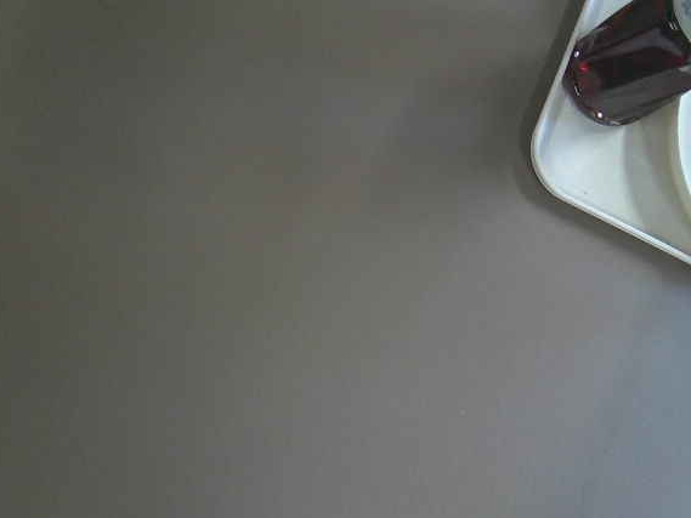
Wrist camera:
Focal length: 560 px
The spot at pixel (45, 252) is how far from the spot at pixel (440, 255) in mm? A rough figure will do.
225 mm.

The spot at pixel (62, 158) is how far from the spot at pixel (41, 427) in mm? A rough figure will do.
147 mm.

The spot at pixel (617, 57) is how far from the spot at pixel (182, 434) in mm? A rough figure will do.
323 mm.

does the spot at pixel (440, 255) sit further than 800 mm away from the lens
Yes or no?
No.

Estimate how far from the lens the spot at pixel (62, 158) is. (Unit: mm) A rough figure will do.
319 mm.

Camera-to-spot at pixel (617, 57) range in mm? A rough figure will do.
317 mm.

The spot at pixel (182, 434) — depth in mm? A rough figure will do.
315 mm.

